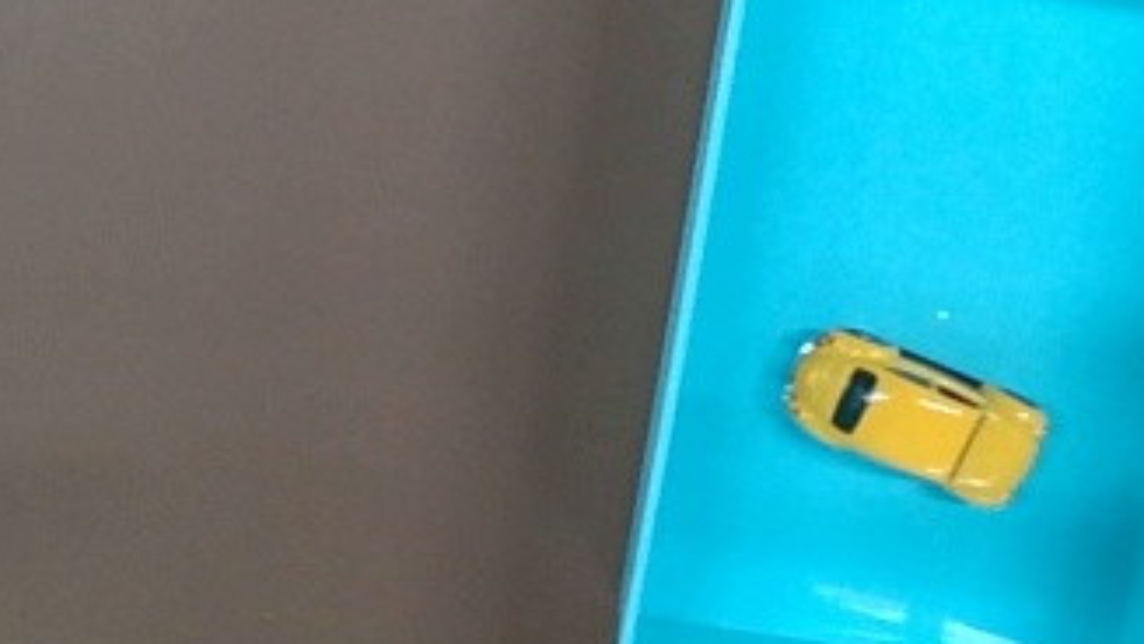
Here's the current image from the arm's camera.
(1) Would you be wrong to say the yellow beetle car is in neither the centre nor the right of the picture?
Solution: yes
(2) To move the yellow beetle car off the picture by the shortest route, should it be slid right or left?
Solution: right
